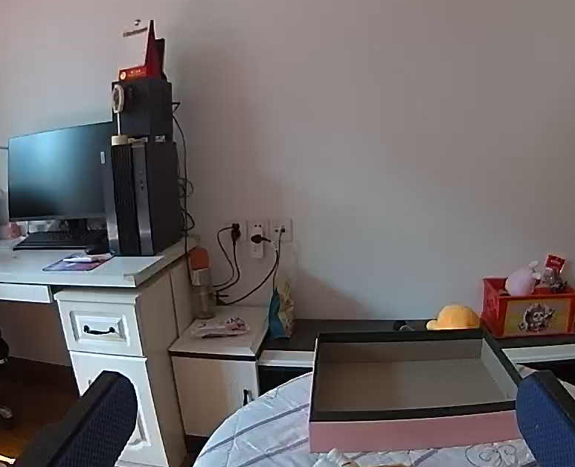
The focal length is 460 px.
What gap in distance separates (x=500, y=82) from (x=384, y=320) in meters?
1.017

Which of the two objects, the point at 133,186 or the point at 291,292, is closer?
the point at 133,186

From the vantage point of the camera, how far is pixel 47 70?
1767 mm

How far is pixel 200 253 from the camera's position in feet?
5.460

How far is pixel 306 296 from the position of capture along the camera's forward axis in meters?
1.746

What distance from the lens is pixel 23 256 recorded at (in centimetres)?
155.5

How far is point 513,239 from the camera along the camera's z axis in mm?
1599

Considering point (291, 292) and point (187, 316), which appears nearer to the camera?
point (187, 316)

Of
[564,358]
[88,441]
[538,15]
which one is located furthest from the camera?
[538,15]

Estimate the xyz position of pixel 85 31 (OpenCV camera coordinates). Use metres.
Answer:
(-0.886, -0.870, 1.714)

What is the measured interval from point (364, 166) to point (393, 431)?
1251mm

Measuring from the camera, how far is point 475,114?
1.550m

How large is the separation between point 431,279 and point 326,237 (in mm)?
428

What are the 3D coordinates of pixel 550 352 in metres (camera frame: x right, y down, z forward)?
(0.876, 0.398, 1.316)

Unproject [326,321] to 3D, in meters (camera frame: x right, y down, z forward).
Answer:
(0.149, 0.338, 1.732)

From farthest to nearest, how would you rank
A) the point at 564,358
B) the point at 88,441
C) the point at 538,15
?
1. the point at 538,15
2. the point at 564,358
3. the point at 88,441

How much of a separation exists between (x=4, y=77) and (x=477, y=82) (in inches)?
82.66

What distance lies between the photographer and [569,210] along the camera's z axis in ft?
5.071

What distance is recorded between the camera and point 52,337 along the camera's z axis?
201.0 centimetres

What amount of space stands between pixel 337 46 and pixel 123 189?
908 mm

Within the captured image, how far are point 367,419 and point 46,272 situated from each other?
1200 millimetres

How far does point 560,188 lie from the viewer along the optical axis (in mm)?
1540

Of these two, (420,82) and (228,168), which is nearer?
(420,82)
